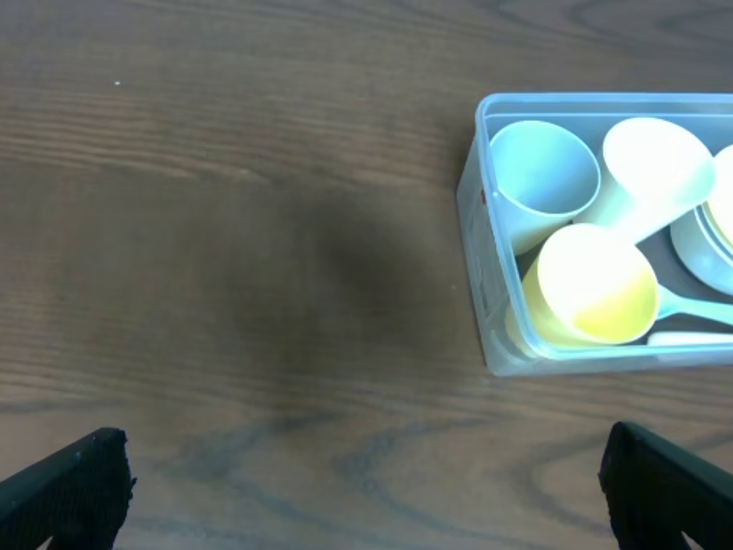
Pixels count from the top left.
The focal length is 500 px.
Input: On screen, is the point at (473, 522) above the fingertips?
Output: no
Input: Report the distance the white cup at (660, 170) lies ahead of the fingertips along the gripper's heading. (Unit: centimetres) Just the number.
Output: 26.3
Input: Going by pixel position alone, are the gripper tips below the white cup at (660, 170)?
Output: yes
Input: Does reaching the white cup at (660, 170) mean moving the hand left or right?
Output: right
